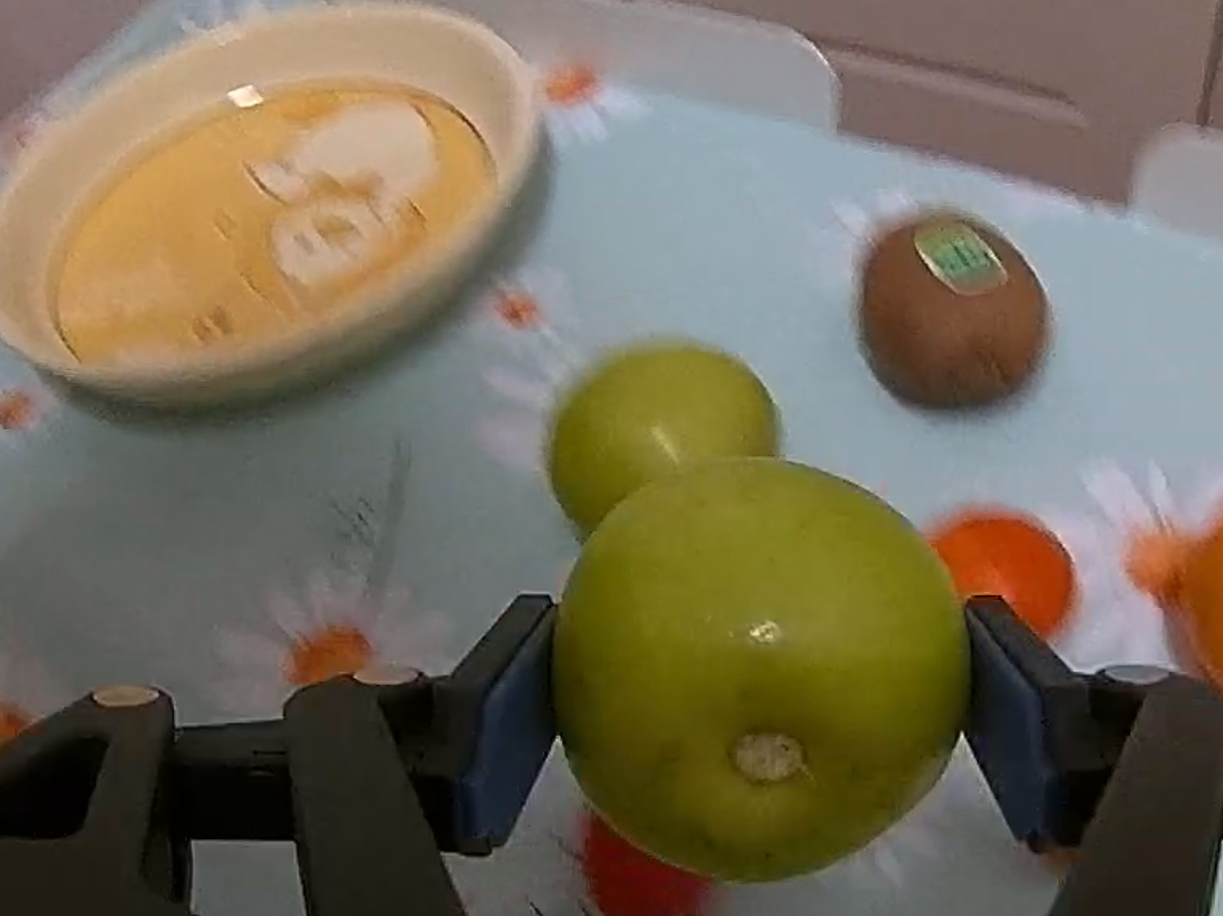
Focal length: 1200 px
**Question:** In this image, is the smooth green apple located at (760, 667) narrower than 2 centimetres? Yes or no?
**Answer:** No.

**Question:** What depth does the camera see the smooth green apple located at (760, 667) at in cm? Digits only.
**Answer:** 11.3

